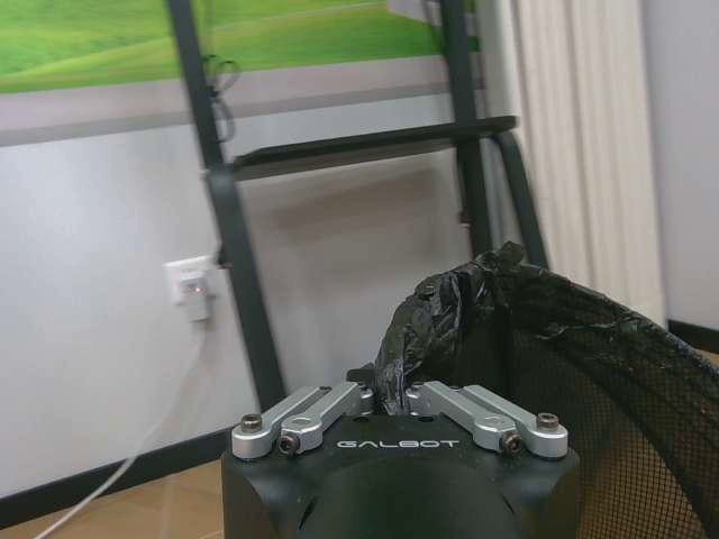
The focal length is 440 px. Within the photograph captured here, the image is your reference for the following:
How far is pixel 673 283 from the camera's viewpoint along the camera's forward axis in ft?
3.585

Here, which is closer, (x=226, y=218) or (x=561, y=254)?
(x=226, y=218)

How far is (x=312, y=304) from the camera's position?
38.64 inches

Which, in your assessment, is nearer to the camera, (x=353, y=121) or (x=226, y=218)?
(x=226, y=218)

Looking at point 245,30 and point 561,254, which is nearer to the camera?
point 245,30

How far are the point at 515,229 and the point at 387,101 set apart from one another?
40.5 cm

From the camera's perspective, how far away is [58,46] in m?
0.770

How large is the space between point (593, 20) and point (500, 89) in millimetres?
247

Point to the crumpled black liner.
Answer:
(445, 309)

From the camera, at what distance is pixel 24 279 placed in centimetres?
80.2

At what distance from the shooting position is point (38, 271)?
0.808m

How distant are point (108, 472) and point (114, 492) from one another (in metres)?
0.043

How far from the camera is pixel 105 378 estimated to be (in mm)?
868

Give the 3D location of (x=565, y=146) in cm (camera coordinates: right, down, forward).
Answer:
(44.3, -28.3, 95.1)

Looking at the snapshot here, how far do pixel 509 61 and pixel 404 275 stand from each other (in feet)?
1.656

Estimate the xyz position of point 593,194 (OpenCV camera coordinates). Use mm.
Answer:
(527, -187, 996)

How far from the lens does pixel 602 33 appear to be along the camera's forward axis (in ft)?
3.107

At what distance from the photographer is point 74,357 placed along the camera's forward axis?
84.6cm
